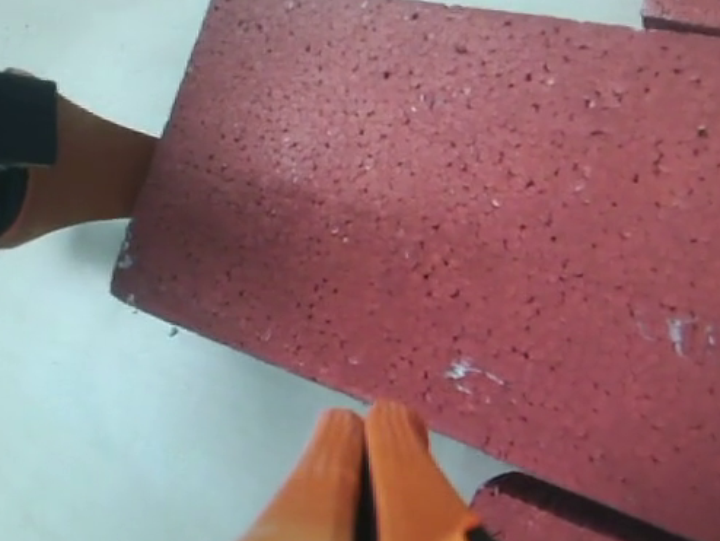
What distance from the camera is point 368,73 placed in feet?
0.686

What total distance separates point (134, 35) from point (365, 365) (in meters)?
0.187

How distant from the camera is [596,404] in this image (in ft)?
0.557

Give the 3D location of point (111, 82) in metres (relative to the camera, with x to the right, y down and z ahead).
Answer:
(-0.104, -0.078, 0.303)

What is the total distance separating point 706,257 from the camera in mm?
165

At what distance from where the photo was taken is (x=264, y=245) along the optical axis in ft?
0.710

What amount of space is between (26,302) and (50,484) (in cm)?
7.8

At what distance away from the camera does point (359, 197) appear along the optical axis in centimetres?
20.5

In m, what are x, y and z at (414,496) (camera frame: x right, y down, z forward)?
(0.007, 0.028, 0.088)

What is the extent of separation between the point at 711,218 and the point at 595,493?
0.227ft

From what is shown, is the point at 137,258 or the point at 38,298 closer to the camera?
the point at 137,258

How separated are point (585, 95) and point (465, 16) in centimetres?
4.1

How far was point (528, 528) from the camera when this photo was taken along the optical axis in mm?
175

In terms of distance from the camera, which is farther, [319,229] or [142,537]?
[142,537]

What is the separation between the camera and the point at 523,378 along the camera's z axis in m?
0.178

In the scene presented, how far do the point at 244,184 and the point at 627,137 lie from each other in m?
0.112

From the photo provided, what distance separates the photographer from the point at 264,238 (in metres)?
0.217

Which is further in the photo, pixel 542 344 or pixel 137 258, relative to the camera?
pixel 137 258

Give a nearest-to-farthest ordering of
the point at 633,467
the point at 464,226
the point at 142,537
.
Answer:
the point at 633,467
the point at 464,226
the point at 142,537

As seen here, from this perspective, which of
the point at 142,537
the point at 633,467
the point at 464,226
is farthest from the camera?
the point at 142,537

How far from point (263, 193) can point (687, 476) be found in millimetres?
137

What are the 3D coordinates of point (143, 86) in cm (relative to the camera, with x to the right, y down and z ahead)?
(-8.8, -7.5, 29.6)

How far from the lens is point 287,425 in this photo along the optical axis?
257mm
